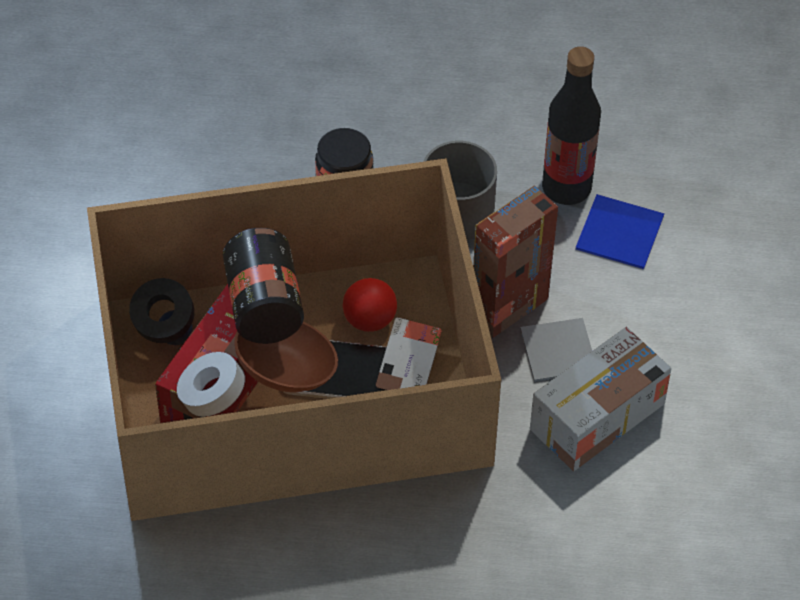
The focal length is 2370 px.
Query: What's the camera depth reading for the tile seen at [620, 231] (metres)? Number only.
Result: 2.79
Query: Distance from camera to the box seen at [599, 398]: does it exceed 5.8 m? True or false?
Result: false
Query: Estimate how far from the lens the card seen at [408, 355] is. (in metres) Number only.
Result: 2.66
Query: Looking at this photo, what's the depth of the spot at [705, 42] (metres)? Number only.
Result: 2.97
Query: Distance, the spot at [138, 391] to the box seen at [599, 398] (metres)? Number only.
Result: 0.51
Query: How far would I have to move to get from the tile seen at [620, 231] to the spot at [356, 243] in a straight line (metres)? Number only.
Result: 0.32
